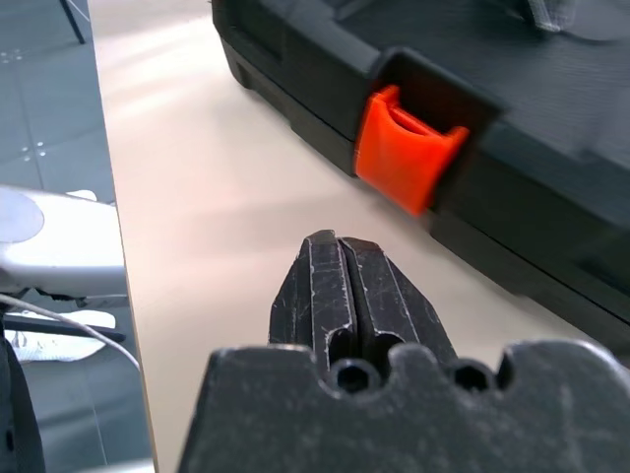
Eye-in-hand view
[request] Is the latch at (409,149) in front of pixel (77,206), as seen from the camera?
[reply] yes
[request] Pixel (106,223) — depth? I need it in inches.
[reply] I'd estimate 14.0 inches.
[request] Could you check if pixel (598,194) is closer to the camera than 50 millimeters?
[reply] no
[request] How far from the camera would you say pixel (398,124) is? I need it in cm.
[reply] Approximately 11.6 centimeters.
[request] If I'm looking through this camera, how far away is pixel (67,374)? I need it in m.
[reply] Approximately 0.869 meters.
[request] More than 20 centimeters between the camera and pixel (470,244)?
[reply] no
